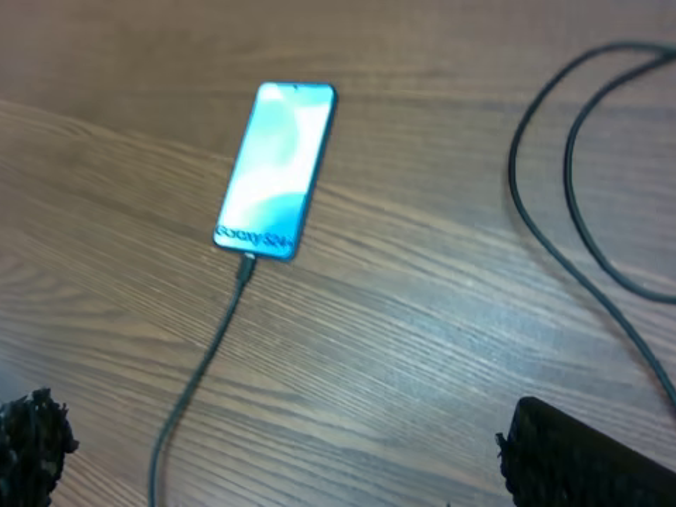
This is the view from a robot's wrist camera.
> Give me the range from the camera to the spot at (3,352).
0.407 metres
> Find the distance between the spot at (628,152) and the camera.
0.334 metres
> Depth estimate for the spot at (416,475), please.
0.308 metres
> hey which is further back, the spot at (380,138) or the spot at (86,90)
the spot at (86,90)
